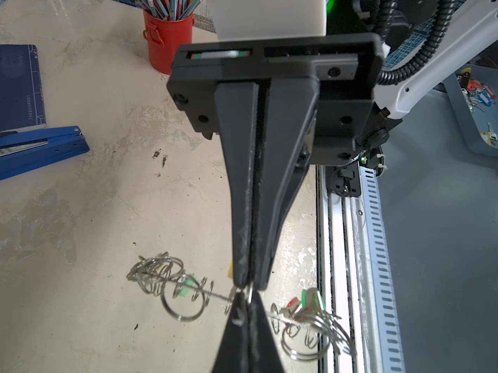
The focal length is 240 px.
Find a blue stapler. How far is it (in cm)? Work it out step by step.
Location: (4, 155)
Edges: (16, 132), (25, 171)
Span in the image = √((25 − 16)² + (171 − 132)²) = 40 px
True span ≈ 5.8 cm
Depth = focal length × true span ÷ span in the image = 240 × 5.8 ÷ 40 = 34.8 cm
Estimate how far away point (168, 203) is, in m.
0.39
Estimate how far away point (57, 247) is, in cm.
33.2
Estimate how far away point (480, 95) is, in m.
0.70
